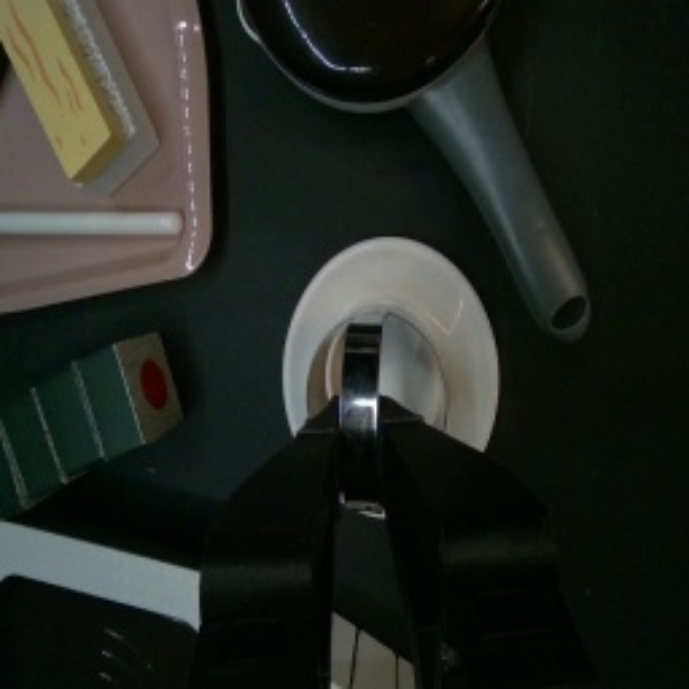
[request] Can you tell how far the surface at x=82, y=458 is from the camera?
[reply] 190mm.
[request] How far away does the dark green block at pixel x=90, y=413 sit from the point where this was shot?
[reply] Around 188mm.
[request] I want to know how far the white saucer at pixel x=448, y=305 is from the camera.
[reply] The white saucer at pixel x=448, y=305 sits about 191mm away.
